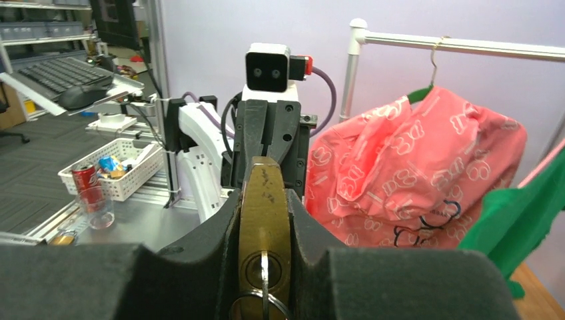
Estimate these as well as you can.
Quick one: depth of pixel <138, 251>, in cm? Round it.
~4 cm

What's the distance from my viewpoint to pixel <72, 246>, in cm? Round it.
~3 cm

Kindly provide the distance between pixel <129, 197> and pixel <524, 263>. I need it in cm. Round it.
~116 cm

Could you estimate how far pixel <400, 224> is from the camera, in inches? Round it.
~24 in

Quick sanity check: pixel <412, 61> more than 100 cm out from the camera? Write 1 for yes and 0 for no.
0

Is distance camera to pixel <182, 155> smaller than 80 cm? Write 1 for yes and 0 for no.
1

